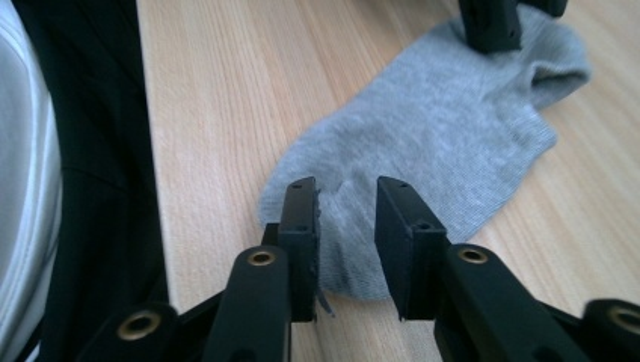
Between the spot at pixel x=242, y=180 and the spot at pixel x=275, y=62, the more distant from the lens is the spot at pixel x=275, y=62.
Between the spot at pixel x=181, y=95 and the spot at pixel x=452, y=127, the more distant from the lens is the spot at pixel x=181, y=95.
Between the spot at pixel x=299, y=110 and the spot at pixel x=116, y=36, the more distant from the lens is the spot at pixel x=116, y=36.
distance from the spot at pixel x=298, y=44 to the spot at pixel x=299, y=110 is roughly 0.043 m
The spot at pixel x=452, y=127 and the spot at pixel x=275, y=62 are 0.091 m apart.
